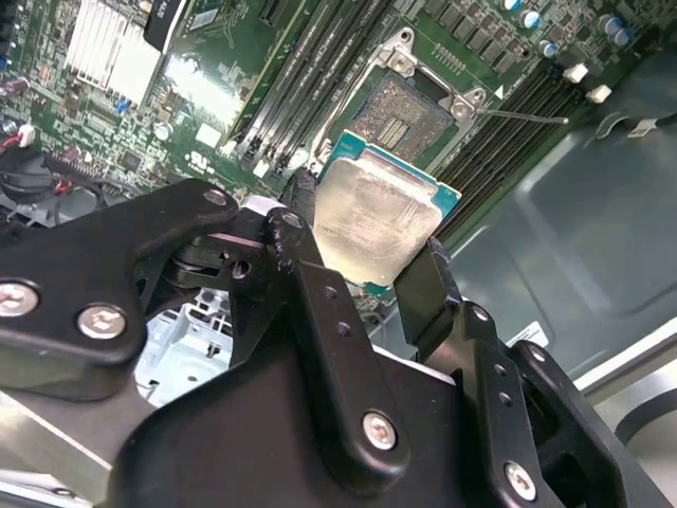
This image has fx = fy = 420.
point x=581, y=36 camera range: 229 millimeters
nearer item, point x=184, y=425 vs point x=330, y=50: point x=184, y=425
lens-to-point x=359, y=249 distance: 149 millimeters
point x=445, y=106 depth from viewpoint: 251 millimeters
